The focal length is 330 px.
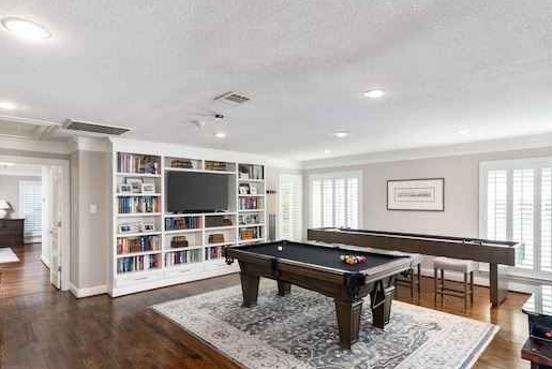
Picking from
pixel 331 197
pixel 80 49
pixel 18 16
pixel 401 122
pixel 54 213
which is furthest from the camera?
pixel 331 197

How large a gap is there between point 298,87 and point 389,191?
4.34m

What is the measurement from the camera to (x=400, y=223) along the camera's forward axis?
249 inches

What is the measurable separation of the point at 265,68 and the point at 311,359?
97.9 inches

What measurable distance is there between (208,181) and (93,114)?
2666mm

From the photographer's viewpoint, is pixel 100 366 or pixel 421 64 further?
pixel 100 366

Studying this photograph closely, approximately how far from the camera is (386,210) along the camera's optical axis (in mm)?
6541

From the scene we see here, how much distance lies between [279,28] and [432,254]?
4.06 metres

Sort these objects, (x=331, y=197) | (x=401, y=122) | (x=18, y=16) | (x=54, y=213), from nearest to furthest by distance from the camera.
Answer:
(x=18, y=16)
(x=401, y=122)
(x=54, y=213)
(x=331, y=197)

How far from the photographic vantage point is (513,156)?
194 inches

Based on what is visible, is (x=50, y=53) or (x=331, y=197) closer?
(x=50, y=53)

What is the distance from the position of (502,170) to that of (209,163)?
16.4 feet

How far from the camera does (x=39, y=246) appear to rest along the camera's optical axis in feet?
33.4

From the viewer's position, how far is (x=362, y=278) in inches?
113

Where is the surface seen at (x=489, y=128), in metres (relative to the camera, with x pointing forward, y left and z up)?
(4.21, -2.80, 0.73)

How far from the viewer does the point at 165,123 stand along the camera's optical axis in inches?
162

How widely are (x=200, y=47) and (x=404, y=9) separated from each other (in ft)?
3.91

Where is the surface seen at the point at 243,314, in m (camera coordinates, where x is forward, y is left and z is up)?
(4.01, 0.39, -1.62)

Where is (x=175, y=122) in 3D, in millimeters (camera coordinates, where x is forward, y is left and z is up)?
(4066, 1211, 738)

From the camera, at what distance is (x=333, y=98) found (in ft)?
10.1

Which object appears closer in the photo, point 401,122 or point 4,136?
point 401,122

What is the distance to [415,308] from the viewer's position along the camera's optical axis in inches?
163

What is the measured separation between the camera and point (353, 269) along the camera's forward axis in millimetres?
3205
